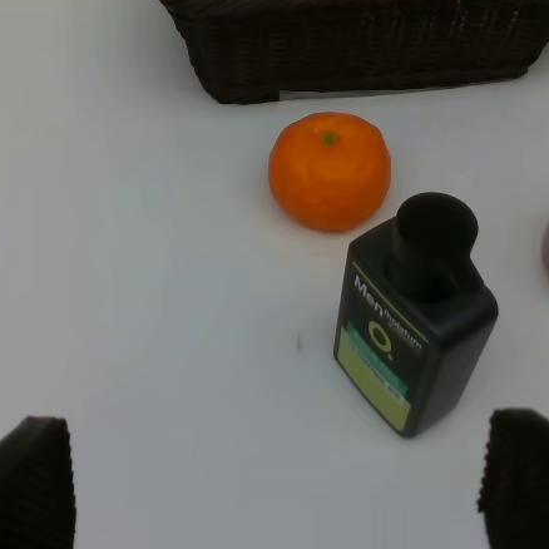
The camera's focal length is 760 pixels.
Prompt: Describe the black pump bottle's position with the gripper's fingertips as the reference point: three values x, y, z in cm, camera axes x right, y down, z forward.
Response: [6.4, -0.6, 19.2]

